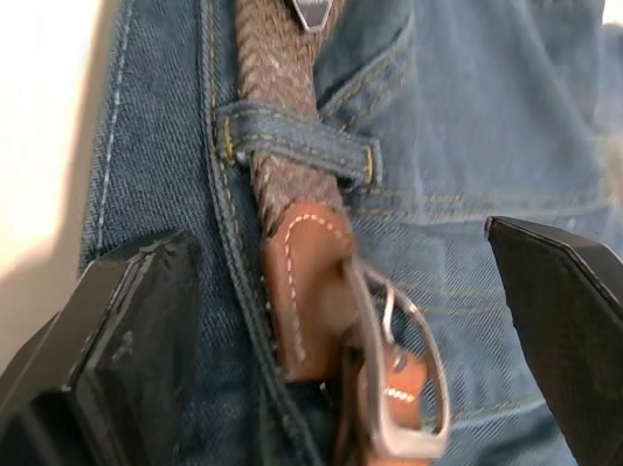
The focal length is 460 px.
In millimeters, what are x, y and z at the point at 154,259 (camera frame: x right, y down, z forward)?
(-27, 5, 78)

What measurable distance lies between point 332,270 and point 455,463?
7.7cm

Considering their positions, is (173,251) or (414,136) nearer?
(173,251)

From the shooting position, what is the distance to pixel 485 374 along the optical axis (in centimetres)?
15.7

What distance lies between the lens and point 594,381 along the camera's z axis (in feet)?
0.226

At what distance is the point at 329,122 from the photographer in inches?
5.37

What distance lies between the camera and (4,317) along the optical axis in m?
0.085

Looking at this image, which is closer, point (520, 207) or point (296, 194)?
point (296, 194)

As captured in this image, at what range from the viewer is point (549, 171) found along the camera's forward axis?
0.242 meters

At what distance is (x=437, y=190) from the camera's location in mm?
169

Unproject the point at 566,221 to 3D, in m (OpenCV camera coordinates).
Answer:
(0.133, -0.006, 0.239)

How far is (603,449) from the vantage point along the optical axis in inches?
2.70

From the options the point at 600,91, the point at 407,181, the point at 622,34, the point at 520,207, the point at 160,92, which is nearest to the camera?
the point at 160,92

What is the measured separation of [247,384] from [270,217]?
3.6 centimetres

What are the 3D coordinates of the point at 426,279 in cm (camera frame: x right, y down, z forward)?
(3.7, 1.5, 15.0)

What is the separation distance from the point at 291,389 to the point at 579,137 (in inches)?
9.32

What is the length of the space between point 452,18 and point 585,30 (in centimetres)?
12.6

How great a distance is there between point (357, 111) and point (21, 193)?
0.093 m

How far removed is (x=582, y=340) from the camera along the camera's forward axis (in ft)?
0.233

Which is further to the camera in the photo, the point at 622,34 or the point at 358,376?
the point at 622,34

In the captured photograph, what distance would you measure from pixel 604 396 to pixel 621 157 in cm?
34.4

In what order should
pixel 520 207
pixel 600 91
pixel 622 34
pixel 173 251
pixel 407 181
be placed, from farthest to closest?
pixel 622 34 → pixel 600 91 → pixel 520 207 → pixel 407 181 → pixel 173 251

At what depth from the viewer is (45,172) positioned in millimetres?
94
